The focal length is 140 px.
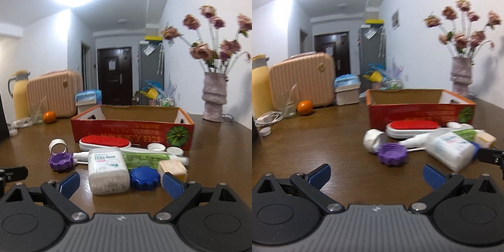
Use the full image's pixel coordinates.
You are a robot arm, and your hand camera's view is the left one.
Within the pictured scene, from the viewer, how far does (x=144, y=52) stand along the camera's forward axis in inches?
114.20

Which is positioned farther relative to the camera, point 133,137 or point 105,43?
point 105,43

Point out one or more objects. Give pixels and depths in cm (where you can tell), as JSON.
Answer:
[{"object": "cotton swab box", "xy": [107, 170], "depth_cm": 20.7}, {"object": "white tape roll", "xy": [57, 146]}, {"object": "open red cardboard box", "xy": [133, 133], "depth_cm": 36.2}, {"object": "purple lid", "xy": [61, 161], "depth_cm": 27.4}, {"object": "green tube", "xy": [145, 159], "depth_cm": 26.6}, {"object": "red-topped lint brush", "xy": [106, 142], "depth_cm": 33.2}]

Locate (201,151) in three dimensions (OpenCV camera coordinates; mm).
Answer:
(202, 63, 345)

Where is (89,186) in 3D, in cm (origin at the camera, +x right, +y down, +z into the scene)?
(-6.3, 10.4, 22.7)

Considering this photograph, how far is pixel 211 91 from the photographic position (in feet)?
1.91

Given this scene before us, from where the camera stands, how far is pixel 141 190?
0.22 meters

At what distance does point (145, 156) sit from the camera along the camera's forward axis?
0.27m

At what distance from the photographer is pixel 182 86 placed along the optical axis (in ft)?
5.91

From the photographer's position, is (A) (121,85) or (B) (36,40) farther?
(A) (121,85)

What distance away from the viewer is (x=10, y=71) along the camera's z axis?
2620 mm

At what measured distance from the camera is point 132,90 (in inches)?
192.50

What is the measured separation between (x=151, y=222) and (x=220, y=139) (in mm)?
481

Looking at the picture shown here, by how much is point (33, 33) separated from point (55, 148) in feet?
11.95

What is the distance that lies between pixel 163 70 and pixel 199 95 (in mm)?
1977

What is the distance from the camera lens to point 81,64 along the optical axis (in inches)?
134.19

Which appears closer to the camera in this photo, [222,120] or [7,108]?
[222,120]

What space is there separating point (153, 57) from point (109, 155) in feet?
10.42
